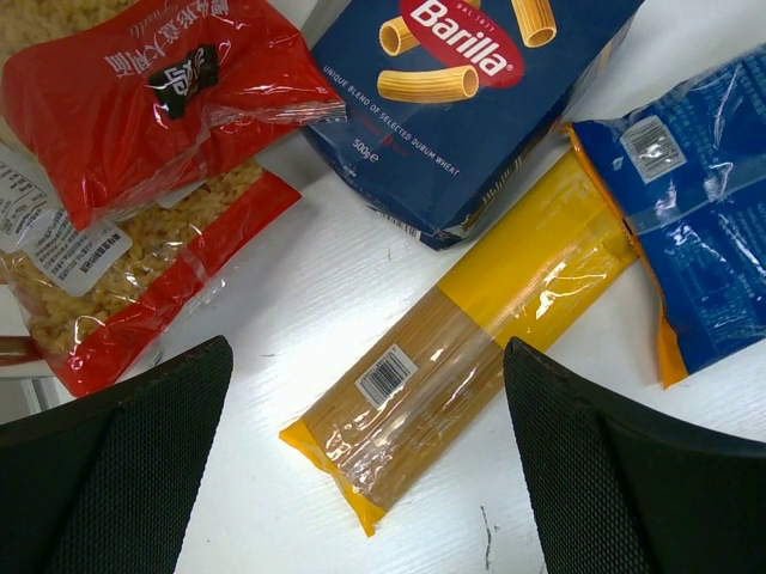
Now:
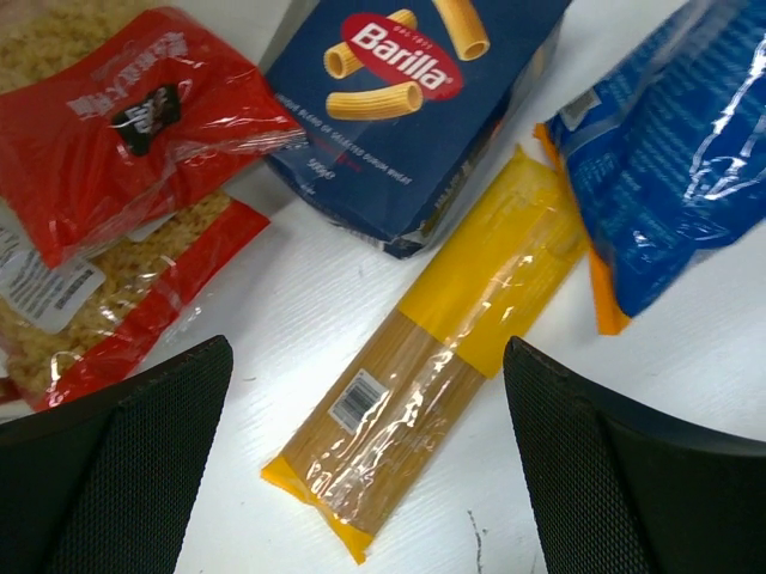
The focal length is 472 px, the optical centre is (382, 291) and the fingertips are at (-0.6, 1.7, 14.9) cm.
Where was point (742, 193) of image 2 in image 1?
out of view
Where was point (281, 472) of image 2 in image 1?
[301, 437]
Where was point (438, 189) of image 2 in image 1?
[487, 183]
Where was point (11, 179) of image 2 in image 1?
[43, 134]
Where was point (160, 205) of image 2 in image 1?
[192, 171]
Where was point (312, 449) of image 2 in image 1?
[335, 418]
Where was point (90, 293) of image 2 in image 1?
[116, 258]
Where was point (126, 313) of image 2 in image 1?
[151, 281]
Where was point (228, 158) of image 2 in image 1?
[263, 127]
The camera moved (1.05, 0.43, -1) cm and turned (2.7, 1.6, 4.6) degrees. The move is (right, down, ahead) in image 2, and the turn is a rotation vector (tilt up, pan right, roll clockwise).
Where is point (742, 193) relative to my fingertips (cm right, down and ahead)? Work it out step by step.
In image 1: out of view, so can't triangulate
Depth by eye ≈ 20.5 cm
Right of the camera ≈ 15.9 cm
Down from the camera ≈ -4.3 cm
Offset = (right, down, depth) − fingertips = (15.9, -4.3, 20.5) − (-0.6, 1.7, 14.9) = (16.5, -6.0, 5.6) cm
Between the fingers? no
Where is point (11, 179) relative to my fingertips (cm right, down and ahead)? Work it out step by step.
In image 1: (43, 134)
Lens distortion: small
With the camera's turn undone = (43, 134) rotated by (-2.7, -1.6, -4.6) degrees = (16, 184)
Disparity in x = 16 − 11 = 5 px, too small to triangulate
Depth by eye ≈ 21.7 cm
Right of the camera ≈ -17.3 cm
Down from the camera ≈ -5.2 cm
Offset = (right, down, depth) − fingertips = (-17.3, -5.2, 21.7) − (-0.6, 1.7, 14.9) = (-16.7, -6.9, 6.8) cm
Between the fingers? no
